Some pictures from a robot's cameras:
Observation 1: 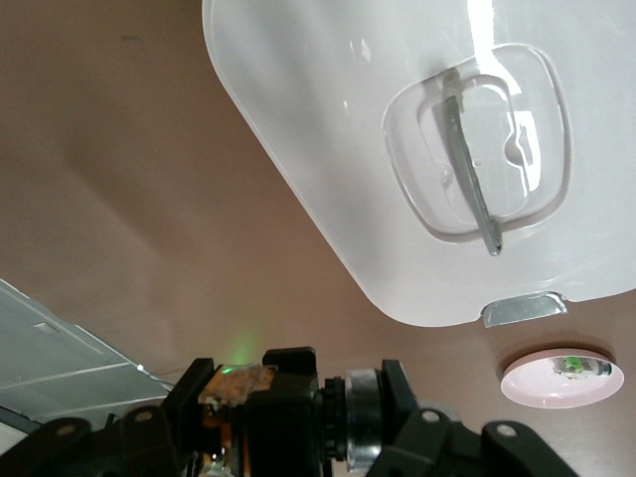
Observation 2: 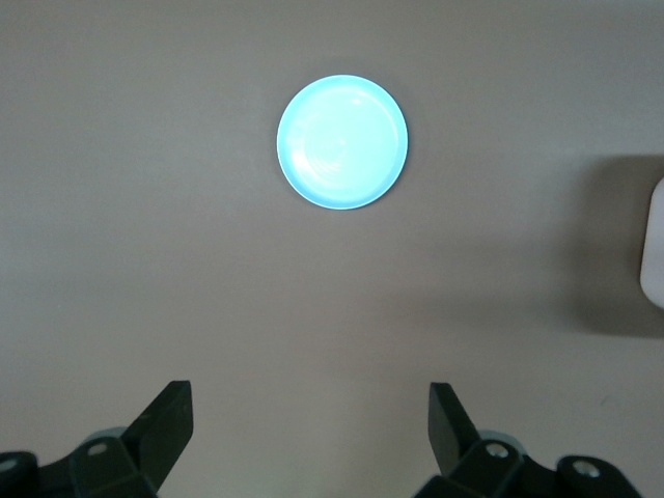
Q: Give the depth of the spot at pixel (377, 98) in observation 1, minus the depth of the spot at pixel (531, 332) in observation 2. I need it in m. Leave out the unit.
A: -0.381
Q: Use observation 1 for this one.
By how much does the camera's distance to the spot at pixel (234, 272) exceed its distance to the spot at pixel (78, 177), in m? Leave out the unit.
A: 0.092
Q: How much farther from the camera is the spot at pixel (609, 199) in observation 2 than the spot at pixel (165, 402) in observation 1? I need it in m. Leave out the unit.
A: 0.437
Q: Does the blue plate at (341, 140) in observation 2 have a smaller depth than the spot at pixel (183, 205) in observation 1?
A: no
